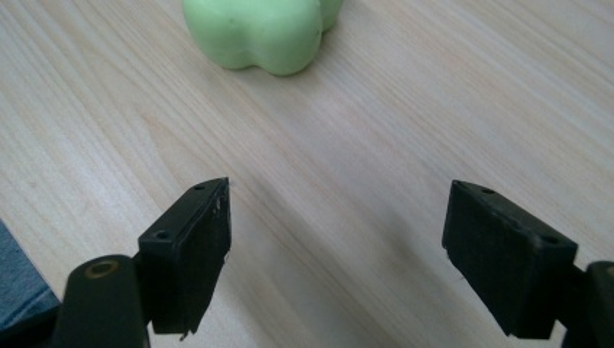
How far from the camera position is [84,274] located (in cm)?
5.9

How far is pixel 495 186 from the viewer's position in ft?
0.420

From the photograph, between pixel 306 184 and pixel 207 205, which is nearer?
pixel 207 205

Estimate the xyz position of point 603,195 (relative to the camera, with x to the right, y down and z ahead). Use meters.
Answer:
(0.120, 0.009, 0.126)

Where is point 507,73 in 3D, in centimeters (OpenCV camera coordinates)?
(8.9, -4.5, 13.9)

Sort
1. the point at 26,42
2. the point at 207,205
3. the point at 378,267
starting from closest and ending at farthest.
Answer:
the point at 207,205, the point at 378,267, the point at 26,42

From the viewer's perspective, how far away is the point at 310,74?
0.138 m

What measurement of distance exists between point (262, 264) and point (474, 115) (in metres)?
0.107

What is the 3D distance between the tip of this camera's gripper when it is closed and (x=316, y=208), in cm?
1.5

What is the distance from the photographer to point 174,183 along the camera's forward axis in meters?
0.127

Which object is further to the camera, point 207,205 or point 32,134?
point 32,134

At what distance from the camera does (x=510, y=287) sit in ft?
0.226

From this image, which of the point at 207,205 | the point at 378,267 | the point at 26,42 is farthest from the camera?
the point at 26,42

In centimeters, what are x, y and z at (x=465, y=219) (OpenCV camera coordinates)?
(4.3, 1.2, 8.5)

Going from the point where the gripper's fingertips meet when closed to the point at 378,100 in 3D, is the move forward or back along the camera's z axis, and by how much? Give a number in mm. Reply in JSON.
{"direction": "forward", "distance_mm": 23}

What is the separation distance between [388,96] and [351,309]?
0.088 m

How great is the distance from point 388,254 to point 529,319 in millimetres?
56

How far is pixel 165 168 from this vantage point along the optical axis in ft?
0.421

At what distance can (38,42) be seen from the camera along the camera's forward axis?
142 millimetres

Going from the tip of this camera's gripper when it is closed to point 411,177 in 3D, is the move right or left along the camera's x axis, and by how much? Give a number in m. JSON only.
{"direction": "right", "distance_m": 0.034}

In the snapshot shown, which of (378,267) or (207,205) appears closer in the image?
(207,205)

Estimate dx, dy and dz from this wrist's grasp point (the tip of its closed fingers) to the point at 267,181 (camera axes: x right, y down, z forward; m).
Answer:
(-0.025, -0.003, 0.015)

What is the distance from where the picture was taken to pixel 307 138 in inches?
5.17

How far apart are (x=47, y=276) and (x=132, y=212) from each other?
38 mm

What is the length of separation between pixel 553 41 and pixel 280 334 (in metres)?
0.172

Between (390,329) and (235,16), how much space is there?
12.4 cm

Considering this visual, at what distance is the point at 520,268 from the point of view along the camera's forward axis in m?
0.066
